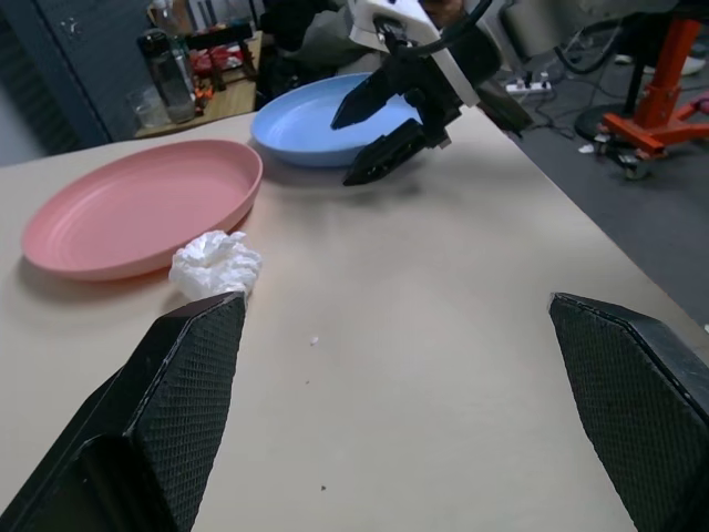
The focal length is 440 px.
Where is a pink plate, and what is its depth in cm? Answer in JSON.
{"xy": [139, 212], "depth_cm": 37.6}
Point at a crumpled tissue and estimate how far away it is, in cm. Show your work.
Pixel: (216, 264)
Edges: (170, 268), (261, 263)
Size in pixels = √((261 − 170)² + (268 − 263)²) = 91 px
True size ≈ 5.4 cm
Depth = focal length × true size / size in pixels = 440 × 5.4 / 91 = 26.1 cm
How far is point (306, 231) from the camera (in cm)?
32.8
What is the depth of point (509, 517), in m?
0.16
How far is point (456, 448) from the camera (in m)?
0.18
